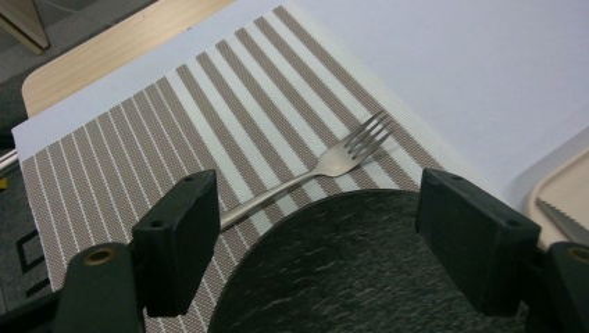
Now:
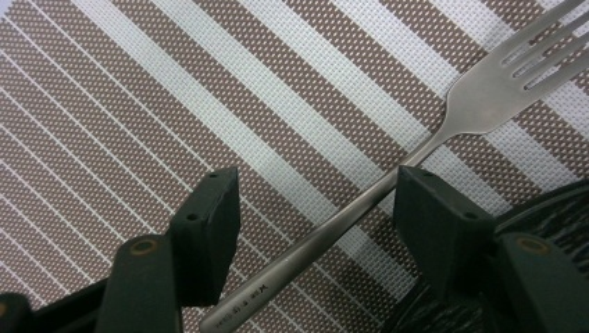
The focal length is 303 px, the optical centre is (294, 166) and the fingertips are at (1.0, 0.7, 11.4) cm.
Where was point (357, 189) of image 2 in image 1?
[266, 188]
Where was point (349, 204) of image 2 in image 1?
[261, 195]
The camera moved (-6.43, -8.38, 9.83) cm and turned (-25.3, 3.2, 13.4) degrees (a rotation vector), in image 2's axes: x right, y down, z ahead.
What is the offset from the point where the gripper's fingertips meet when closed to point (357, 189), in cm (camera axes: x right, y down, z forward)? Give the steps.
Same point in image 1: (266, 188)
Lens distortion: small
Without the rotation = (266, 188) rotated by (25.3, -3.2, -13.4) degrees = (236, 59)
Shift in y = 59 - 189 = -130 px
Pixels from centre = 59 - 166 = -107 px
Depth = (focal length × move down - pixels from centre × move ahead) / shift = (303 × (-8.38) - (-107) × 9.83) / (-130) = (-2539.14 - (-1051.81)) / (-130) = -1487.33 / (-130) = 11.4 cm
Right of the camera = (x - centre x) × depth / focal length = (357 - 294) × 11.4 / 303 = 2.4 cm
Down from the camera = (y - centre y) × depth / focal length = (189 - 166) × 11.4 / 303 = 0.9 cm
Offset = (right, down, depth) - fingertips = (2.4, 0.9, 11.4) - (1.0, 0.7, 11.4) = (1.4, 0.2, 0.0) cm
Between the fingers? yes
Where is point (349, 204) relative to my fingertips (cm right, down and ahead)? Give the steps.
Same point in image 1: (261, 195)
Lens distortion: small
Without the rotation = (261, 195) rotated by (25.3, -3.2, -13.4) degrees = (233, 67)
Shift in y = 67 - 204 = -137 px
Pixels from centre = 67 - 166 = -99 px
Depth = (focal length × move down - pixels from centre × move ahead) / shift = (303 × (-8.38) - (-99) × 9.83) / (-137) = (-2539.14 - (-973.17)) / (-137) = -1565.97 / (-137) = 11.4 cm
Right of the camera = (x - centre x) × depth / focal length = (349 - 294) × 11.4 / 303 = 2.1 cm
Down from the camera = (y - centre y) × depth / focal length = (204 - 166) × 11.4 / 303 = 1.4 cm
Offset = (right, down, depth) - fingertips = (2.1, 1.4, 11.4) - (1.0, 0.7, 11.4) = (1.1, 0.7, 0.0) cm
Between the fingers? yes
